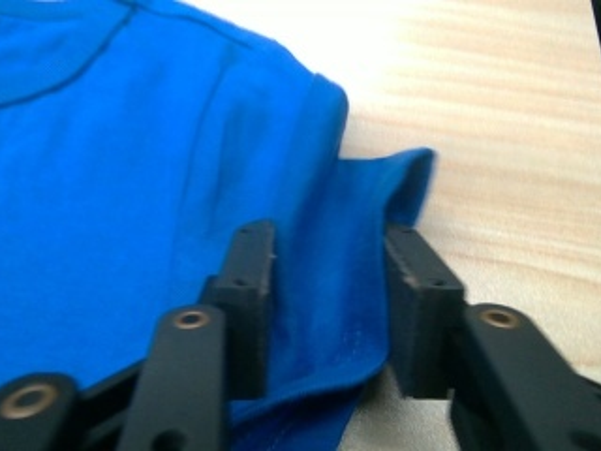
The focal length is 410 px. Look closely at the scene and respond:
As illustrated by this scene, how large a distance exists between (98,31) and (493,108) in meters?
0.157

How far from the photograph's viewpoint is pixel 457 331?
0.071 metres

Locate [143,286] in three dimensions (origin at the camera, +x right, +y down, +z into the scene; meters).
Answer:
(-0.040, 0.015, 0.101)

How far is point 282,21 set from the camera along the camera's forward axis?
169 millimetres

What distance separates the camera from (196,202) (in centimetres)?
12.5

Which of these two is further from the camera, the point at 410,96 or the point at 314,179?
the point at 410,96

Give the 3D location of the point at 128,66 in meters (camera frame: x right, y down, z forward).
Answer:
(-0.066, -0.061, 0.154)

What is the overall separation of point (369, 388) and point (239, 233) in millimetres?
44

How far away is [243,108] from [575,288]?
116mm

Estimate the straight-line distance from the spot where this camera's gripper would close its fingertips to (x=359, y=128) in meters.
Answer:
0.053

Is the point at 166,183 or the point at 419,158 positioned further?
the point at 166,183

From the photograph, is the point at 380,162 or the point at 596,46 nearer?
the point at 380,162

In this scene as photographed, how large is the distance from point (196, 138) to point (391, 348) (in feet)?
0.303

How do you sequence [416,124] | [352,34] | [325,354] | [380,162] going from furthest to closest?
[352,34], [416,124], [380,162], [325,354]

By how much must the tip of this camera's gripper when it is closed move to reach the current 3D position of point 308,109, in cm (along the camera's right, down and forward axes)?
(-0.2, -4.2, 1.2)

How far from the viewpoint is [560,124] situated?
0.144 meters

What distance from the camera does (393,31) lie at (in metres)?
0.167

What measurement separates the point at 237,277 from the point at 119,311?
0.128ft

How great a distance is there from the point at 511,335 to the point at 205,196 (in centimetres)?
9.1

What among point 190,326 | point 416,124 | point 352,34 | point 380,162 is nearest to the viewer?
point 190,326

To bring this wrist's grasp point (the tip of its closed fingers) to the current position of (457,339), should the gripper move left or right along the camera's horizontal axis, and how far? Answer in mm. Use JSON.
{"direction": "right", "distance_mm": 22}

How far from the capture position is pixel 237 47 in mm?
157

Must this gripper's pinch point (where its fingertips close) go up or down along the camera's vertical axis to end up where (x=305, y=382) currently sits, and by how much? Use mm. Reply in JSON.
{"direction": "down", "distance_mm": 25}

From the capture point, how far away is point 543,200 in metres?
0.130

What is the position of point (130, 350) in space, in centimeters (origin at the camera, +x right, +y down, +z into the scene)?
(-3.8, 2.8, 9.0)

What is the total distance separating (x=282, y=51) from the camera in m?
0.155

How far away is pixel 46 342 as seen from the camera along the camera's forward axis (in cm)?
9.0
